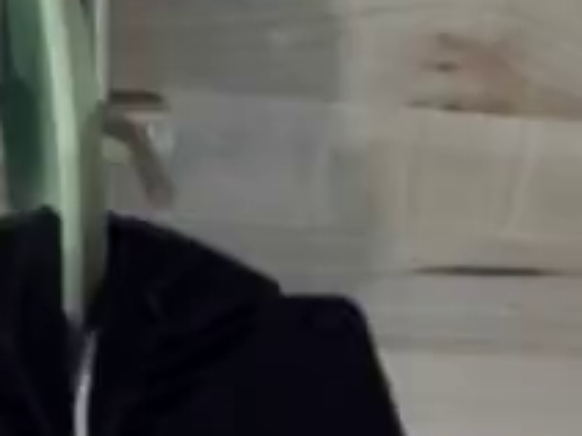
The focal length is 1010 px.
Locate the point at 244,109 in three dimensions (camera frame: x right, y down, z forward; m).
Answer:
(-0.016, -0.036, 0.341)

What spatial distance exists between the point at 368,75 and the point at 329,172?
36 millimetres

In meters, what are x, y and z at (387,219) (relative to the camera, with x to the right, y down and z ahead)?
(0.032, 0.000, 0.371)

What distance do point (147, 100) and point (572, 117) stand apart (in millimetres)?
149

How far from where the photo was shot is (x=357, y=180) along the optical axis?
36.2cm

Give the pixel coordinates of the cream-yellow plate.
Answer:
(45, 67)

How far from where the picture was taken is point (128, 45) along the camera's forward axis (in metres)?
0.321

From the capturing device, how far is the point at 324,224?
365 mm

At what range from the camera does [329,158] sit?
1.168 ft

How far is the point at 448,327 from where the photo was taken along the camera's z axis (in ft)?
1.294

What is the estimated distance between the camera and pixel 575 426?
0.427 m

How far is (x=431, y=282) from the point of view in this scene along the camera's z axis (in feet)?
1.265

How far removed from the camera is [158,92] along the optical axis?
33.0 cm
